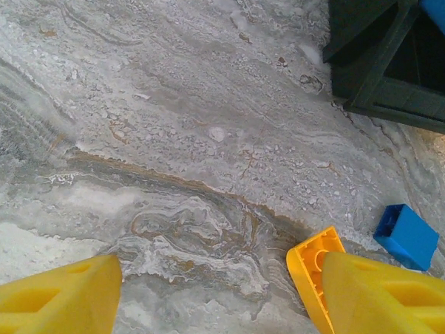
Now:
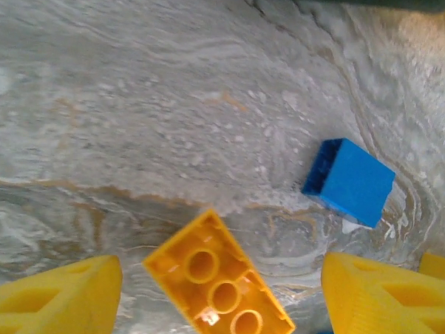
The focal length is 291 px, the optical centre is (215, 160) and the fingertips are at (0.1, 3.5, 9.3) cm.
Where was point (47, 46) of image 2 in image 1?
[244, 121]
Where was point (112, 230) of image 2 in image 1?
[262, 233]
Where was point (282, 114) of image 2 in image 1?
[362, 183]
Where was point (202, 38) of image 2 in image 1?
[319, 130]
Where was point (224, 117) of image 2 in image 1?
[328, 178]
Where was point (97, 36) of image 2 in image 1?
[268, 120]
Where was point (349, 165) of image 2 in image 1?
[408, 222]
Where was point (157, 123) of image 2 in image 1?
[293, 173]
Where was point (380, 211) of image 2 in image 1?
[429, 262]
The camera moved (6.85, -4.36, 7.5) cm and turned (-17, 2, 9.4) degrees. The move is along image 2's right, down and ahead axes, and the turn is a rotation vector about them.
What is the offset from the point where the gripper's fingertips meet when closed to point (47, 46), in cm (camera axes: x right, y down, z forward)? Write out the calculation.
Match in image 1: (244, 121)
Lens distortion: small
Without the rotation = (244, 121) rotated by (17, -2, -9.4) degrees = (221, 23)
Disparity in x = 221 - 47 = 174 px
Pixels from centre = 221 - 215 = 6 px
Depth = (focal length * move right - pixels from centre * move ahead) / disparity = (291 * 6.85 - 6 * 7.5) / 174 = (1993.35 - 45) / 174 = 1948.35 / 174 = 11.2 cm
Right of the camera = (x - centre x) * depth / focal length = (47 - 215) * 11.2 / 291 = -6.5 cm
Down from the camera = (y - centre y) * depth / focal length = (46 - 160) * 11.2 / 291 = -4.4 cm
Offset = (right, down, depth) - fingertips = (-6.5, -4.4, 11.2) - (0.1, 3.5, 9.3) = (-6.6, -7.9, 1.9) cm
Between the fingers? no
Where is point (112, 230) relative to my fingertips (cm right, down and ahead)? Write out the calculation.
Match in image 1: (262, 233)
Lens distortion: small
Without the rotation = (262, 233) rotated by (17, -2, -9.4) degrees = (255, 138)
Disparity in x = 255 - 112 = 143 px
Pixels from centre = 255 - 215 = 40 px
Depth = (focal length * move right - pixels from centre * move ahead) / disparity = (291 * 6.85 - 40 * 7.5) / 143 = (1993.35 - 300) / 143 = 1693.35 / 143 = 11.8 cm
Right of the camera = (x - centre x) * depth / focal length = (112 - 215) * 11.8 / 291 = -4.2 cm
Down from the camera = (y - centre y) * depth / focal length = (230 - 160) * 11.8 / 291 = 2.8 cm
Offset = (right, down, depth) - fingertips = (-4.2, 2.8, 11.8) - (0.1, 3.5, 9.3) = (-4.3, -0.7, 2.5) cm
Between the fingers? no
